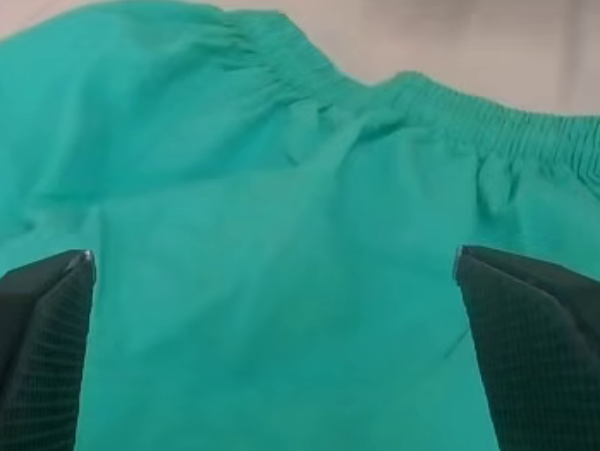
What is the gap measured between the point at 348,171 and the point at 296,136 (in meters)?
0.03

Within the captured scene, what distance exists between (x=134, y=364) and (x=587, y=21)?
0.32m

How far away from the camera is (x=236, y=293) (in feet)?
0.74

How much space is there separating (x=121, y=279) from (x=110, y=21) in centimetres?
15.9

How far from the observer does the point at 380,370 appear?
0.681 ft

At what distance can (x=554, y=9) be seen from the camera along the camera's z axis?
1.310 ft

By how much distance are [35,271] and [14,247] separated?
156 mm

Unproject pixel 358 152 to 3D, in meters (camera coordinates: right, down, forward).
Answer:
(0.022, -0.029, 0.270)

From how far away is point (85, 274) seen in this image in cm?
10.0

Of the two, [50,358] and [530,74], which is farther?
[530,74]

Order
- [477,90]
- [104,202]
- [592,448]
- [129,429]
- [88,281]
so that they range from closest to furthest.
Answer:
[592,448], [88,281], [129,429], [104,202], [477,90]

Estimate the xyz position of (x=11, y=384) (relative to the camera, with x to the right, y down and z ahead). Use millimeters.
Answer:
(-29, 16, 66)

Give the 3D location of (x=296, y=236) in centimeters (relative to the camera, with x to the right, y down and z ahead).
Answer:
(-0.2, 0.4, 24.2)

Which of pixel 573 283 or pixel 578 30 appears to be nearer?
pixel 573 283

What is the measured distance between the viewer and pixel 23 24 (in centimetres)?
37.2

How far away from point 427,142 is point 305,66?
76mm

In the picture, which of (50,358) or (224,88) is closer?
(50,358)

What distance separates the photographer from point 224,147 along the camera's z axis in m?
0.28

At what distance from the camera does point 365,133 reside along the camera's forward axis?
10.88 inches

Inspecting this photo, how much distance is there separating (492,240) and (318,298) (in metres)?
0.07

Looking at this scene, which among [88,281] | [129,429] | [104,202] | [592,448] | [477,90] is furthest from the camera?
[477,90]

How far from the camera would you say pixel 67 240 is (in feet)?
0.77

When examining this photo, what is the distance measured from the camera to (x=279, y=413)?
0.20m
